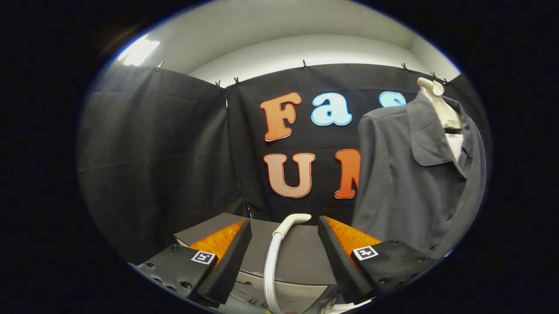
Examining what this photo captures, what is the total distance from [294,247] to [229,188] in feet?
2.311

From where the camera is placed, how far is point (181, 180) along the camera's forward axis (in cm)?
63.4

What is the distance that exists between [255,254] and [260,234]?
120 mm

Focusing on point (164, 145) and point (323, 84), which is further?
point (323, 84)

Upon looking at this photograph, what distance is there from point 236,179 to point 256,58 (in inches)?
73.72

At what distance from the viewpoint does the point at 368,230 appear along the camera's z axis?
150 millimetres

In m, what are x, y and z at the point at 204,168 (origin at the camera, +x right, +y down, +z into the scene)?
(-0.482, 0.044, 0.784)

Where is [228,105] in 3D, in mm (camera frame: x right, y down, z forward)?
(-431, -516, 987)

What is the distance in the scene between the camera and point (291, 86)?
0.844 meters

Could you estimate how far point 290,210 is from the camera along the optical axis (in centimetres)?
91.7

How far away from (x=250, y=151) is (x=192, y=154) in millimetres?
398

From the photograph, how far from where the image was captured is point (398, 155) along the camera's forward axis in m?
0.159

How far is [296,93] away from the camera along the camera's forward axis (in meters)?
0.833

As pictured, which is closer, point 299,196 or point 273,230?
point 273,230

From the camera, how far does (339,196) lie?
2.543ft

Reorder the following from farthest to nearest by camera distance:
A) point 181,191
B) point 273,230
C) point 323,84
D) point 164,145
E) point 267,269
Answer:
1. point 323,84
2. point 181,191
3. point 164,145
4. point 273,230
5. point 267,269

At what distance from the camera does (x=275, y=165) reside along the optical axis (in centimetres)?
91.4

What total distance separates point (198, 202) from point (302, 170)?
26.41 inches

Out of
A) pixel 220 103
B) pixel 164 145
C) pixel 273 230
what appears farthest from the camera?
pixel 220 103

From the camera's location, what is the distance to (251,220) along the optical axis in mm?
560

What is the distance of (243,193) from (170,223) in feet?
1.927

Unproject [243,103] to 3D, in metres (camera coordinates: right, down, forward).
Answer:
(-0.298, -0.509, 0.958)
